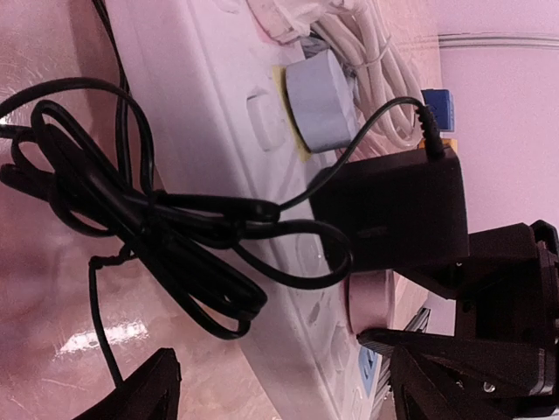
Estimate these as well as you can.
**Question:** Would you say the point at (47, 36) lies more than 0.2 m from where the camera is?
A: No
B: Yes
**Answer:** A

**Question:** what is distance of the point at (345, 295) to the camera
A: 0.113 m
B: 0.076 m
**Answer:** A

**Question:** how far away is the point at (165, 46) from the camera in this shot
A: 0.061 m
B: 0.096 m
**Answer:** A

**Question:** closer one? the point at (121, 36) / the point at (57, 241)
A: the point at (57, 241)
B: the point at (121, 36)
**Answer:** B

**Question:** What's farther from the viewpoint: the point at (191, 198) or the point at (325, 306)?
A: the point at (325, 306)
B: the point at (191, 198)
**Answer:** A

